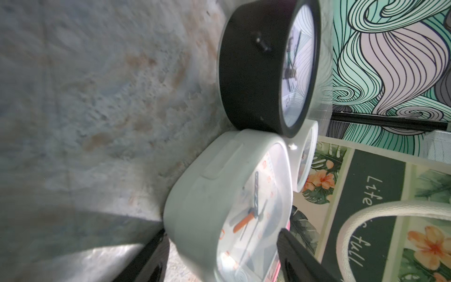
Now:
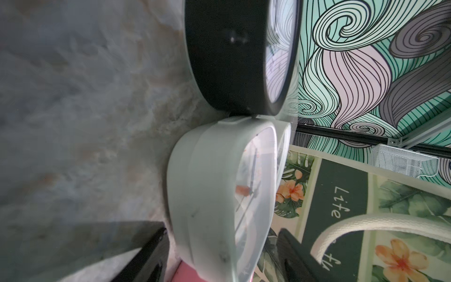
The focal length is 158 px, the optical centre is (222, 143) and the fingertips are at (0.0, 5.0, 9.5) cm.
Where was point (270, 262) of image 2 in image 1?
[302, 241]
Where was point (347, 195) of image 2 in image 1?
[380, 184]
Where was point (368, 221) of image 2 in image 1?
[399, 207]
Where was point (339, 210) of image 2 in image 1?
[370, 198]
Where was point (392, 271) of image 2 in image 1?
[424, 254]
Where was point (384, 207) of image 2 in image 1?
[421, 196]
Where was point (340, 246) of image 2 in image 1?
[370, 229]
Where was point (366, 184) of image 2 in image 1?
[402, 174]
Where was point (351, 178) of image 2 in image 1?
[386, 168]
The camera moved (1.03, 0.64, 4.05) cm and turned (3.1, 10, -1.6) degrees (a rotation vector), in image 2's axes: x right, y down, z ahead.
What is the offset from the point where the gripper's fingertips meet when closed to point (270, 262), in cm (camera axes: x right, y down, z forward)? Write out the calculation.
Same point in image 1: (302, 241)
Lens distortion: small
Corrected for the turn = (302, 241) rotated by (-3.1, -10, 1.6) degrees = (269, 248)
Shift in y = 248 - 262 = -14 px
Pixels from centre = 248 - 143 = 105 px
Depth = (focal length * move down - pixels from centre * move ahead) / shift = (158 * 0.64 - 105 * 4.05) / (-14) = (101.12 - 425.25) / (-14) = -324.13 / (-14) = 23.2 cm
Right of the camera ≈ 7.1 cm
Down from the camera ≈ 16.3 cm
From the fingertips = (right, down, depth) - fingertips = (7.1, 16.3, 23.2) - (0.0, 5.0, 9.5) = (7.1, 11.3, 13.7) cm
Between the fingers? no
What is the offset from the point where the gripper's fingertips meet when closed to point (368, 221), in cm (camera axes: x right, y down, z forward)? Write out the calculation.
Same point in image 1: (399, 207)
Lens distortion: small
Corrected for the turn = (399, 207) rotated by (-3.1, -10, 1.6) degrees = (348, 210)
Shift in x = 348 - 368 = -20 px
Pixels from centre = 348 - 222 = 126 px
Depth = (focal length * move right - pixels from centre * move ahead) / shift = (158 * 1.03 - 126 * 4.05) / (-20) = (162.74 - 510.3) / (-20) = -347.56 / (-20) = 17.4 cm
Right of the camera ≈ 16.2 cm
Down from the camera ≈ 8.0 cm
From the fingertips = (right, down, depth) - fingertips = (16.2, 8.0, 17.4) - (0.0, 5.0, 9.5) = (16.2, 3.0, 7.9) cm
Between the fingers? no
